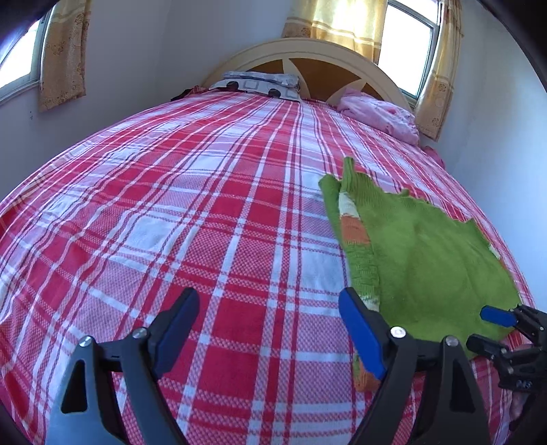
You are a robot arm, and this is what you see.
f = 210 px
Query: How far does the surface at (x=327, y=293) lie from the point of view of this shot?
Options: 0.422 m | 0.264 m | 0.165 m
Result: 0.165 m
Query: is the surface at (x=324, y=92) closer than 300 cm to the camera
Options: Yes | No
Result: Yes
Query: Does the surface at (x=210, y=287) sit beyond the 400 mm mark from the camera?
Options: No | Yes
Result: No
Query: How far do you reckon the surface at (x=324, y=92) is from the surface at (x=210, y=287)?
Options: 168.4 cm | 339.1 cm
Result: 168.4 cm
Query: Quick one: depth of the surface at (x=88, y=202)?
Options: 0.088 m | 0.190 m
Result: 0.190 m
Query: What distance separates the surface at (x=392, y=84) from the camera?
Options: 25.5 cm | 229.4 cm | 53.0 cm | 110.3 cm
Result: 110.3 cm
